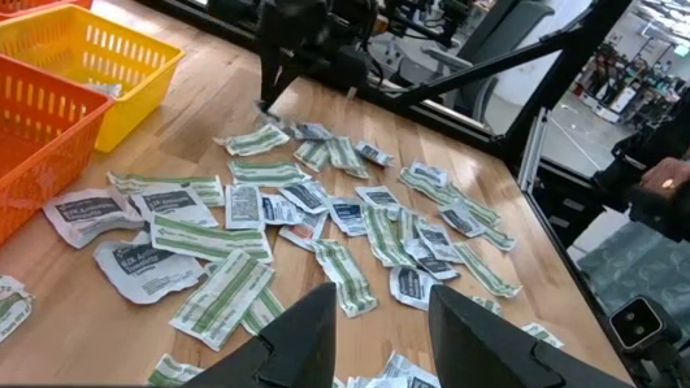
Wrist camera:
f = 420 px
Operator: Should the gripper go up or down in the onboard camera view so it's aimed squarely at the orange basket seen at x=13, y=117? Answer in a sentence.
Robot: For the fingers to point right at the orange basket seen at x=13, y=117, the wrist-cam view says move up.
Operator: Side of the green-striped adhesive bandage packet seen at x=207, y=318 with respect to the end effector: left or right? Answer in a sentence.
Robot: The green-striped adhesive bandage packet seen at x=207, y=318 lies to the gripper's left.
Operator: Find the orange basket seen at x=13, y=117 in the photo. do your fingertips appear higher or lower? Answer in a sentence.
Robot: The fingertips are lower in the photo.
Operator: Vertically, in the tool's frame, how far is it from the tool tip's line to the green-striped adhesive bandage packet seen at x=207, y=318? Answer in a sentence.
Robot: In the tool frame, the green-striped adhesive bandage packet seen at x=207, y=318's up/down displacement from the approach line is 8.5 cm down.
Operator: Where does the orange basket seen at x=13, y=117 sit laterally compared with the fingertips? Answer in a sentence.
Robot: To be in line with the orange basket seen at x=13, y=117, the fingertips should slide 25.9 cm to the left.
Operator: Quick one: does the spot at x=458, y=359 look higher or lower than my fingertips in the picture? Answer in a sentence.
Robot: In the picture, the spot at x=458, y=359 appears lower than the fingertips.
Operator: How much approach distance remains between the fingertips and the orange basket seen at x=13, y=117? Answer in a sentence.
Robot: The approach-axis offset between the TCP and the orange basket seen at x=13, y=117 is 22.3 cm.
